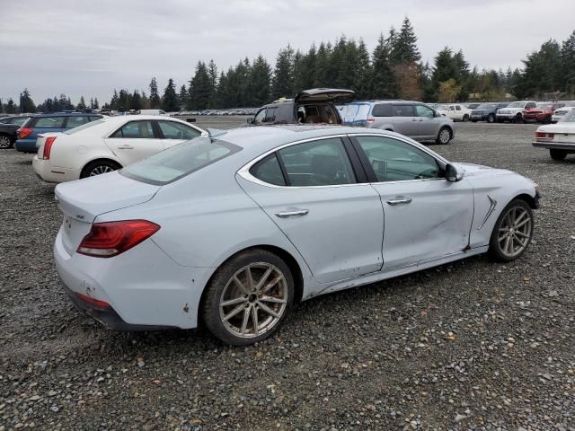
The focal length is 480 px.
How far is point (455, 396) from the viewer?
110 inches

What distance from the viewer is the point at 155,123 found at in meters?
9.07

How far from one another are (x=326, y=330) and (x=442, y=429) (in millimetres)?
1199

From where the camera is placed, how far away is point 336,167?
3.77 m

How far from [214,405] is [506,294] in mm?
2743

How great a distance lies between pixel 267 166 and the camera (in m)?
3.46

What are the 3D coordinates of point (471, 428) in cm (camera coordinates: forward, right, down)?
(255, 98, 114)

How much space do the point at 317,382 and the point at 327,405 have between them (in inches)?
8.5

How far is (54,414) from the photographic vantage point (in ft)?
8.70

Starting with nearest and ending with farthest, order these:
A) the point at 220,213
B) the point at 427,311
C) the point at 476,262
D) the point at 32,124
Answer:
the point at 220,213
the point at 427,311
the point at 476,262
the point at 32,124

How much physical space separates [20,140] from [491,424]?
1651 cm

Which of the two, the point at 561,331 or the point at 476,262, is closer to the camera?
the point at 561,331

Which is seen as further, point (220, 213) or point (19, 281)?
point (19, 281)

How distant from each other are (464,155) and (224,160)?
12636 mm

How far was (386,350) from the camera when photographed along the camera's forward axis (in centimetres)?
329

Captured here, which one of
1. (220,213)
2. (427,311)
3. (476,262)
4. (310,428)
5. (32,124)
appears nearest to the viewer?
(310,428)

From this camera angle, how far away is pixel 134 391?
2.85 metres

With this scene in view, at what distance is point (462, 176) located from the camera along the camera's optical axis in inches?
171

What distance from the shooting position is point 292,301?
3502mm

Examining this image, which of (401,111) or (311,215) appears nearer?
(311,215)

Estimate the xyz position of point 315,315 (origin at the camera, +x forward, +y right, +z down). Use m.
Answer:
(3.82, 0.23, 0.80)

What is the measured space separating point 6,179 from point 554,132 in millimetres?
13517

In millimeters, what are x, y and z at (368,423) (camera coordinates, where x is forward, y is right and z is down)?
(2592, 441, 1128)
